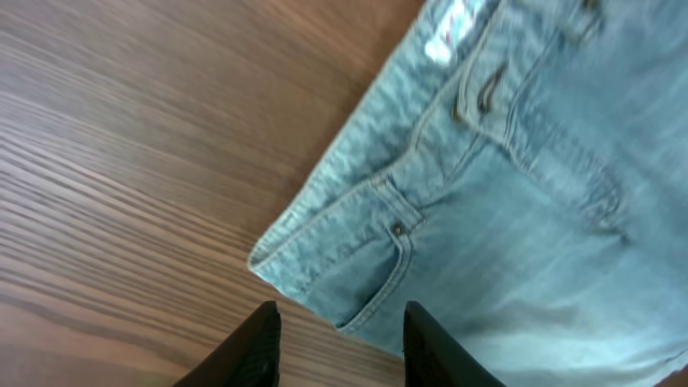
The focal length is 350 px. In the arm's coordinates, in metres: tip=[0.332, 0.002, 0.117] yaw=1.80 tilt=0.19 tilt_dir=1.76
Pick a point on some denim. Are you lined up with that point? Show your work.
Denim: at (498, 213)
Where the gripper would land: (303, 154)
Gap right in the image ≈ 0.131 m
Gap up in the image ≈ -0.046 m
Image right, in the arm's axes = (cos(yaw), sin(yaw)) = (cos(1.80), sin(1.80)) = (-0.227, 0.974)
Image up, in the arm's axes = (-sin(yaw), cos(yaw)) = (-0.974, -0.227)
Move = gap right * image right + gap up * image up = 0.131 * (-0.227, 0.974) + (-0.046) * (-0.974, -0.227) = (0.015, 0.138) m
Goal = tip + move = (0.332, 0.002) + (0.015, 0.138) = (0.347, 0.140) m
Distance to move = sqrt(0.015^2 + 0.138^2) = 0.139 m
Lined up (within 0.02 m)? 0.139 >= 0.02, so no
